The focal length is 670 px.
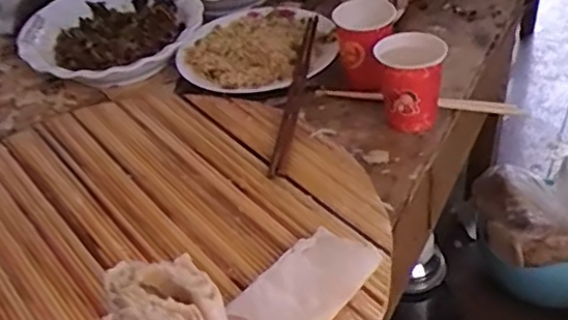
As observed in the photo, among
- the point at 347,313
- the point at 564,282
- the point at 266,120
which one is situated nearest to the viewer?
the point at 347,313

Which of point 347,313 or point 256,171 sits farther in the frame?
point 256,171

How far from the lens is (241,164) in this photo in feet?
2.193

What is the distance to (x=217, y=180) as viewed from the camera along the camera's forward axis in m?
0.656

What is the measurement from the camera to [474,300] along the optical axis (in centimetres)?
113.6

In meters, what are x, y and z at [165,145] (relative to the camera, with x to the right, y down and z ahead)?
(-0.125, -0.015, 0.716)

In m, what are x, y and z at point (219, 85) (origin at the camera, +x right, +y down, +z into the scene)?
(-0.073, -0.085, 0.769)

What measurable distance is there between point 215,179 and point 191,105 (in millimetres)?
147

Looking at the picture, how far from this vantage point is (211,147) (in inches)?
27.56

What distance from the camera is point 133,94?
2.718 feet

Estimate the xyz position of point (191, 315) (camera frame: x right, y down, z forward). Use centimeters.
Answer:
(-2.6, 4.4, 19.1)

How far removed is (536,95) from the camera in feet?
5.434

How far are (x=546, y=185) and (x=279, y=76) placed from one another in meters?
0.581

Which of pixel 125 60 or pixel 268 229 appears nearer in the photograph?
pixel 268 229

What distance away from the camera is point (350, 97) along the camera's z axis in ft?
2.503

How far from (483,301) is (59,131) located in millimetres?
750

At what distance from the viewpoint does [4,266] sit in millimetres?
601

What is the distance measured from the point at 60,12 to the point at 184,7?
0.174 metres

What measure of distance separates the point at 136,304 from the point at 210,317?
0.021m

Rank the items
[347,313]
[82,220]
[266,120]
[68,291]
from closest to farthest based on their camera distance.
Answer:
[347,313], [68,291], [82,220], [266,120]

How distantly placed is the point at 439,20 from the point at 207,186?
0.440 metres

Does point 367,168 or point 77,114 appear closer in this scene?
point 367,168

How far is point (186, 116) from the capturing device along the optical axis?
2.476 ft
